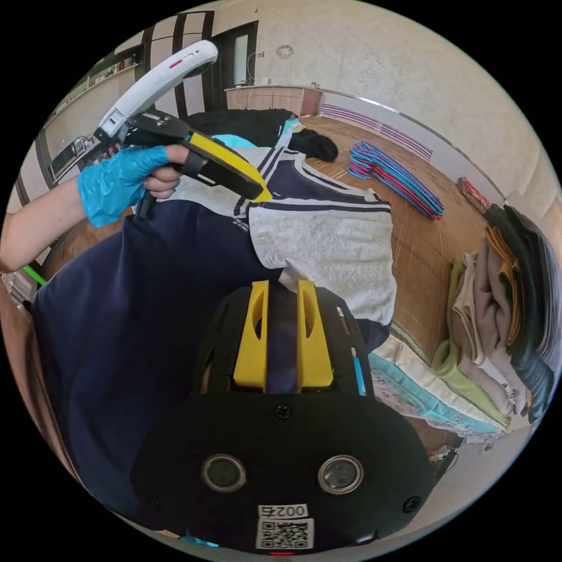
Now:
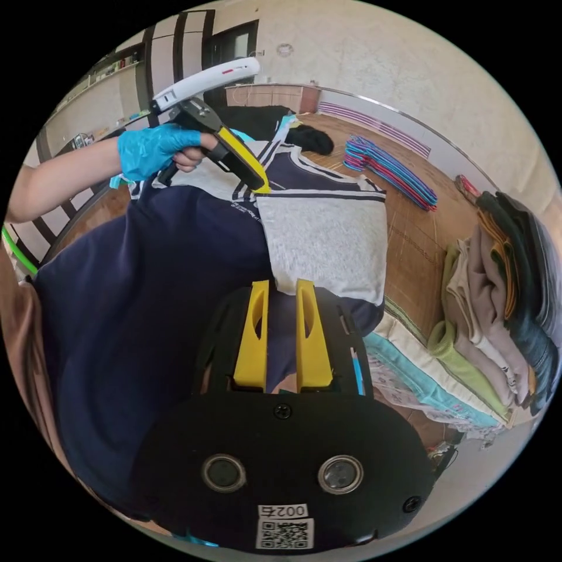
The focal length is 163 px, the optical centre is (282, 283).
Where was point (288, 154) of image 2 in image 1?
[291, 162]
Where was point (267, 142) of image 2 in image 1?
[269, 149]
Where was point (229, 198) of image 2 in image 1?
[231, 213]
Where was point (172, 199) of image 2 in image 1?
[170, 216]
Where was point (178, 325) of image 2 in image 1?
[183, 357]
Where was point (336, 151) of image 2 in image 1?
[340, 157]
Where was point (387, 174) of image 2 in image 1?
[394, 182]
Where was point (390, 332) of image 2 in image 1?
[396, 357]
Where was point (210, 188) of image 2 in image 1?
[210, 203]
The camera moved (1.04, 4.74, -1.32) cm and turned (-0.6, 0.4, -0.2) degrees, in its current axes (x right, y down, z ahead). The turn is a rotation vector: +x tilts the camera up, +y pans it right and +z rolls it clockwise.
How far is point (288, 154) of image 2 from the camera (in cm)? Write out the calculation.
Same point in image 1: (291, 162)
Lens distortion: too large to triangulate
Depth by eye ~ 56.9 cm
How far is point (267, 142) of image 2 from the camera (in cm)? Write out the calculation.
Same point in image 1: (269, 149)
Lens distortion: too large to triangulate
Depth by eye ~ 55.0 cm
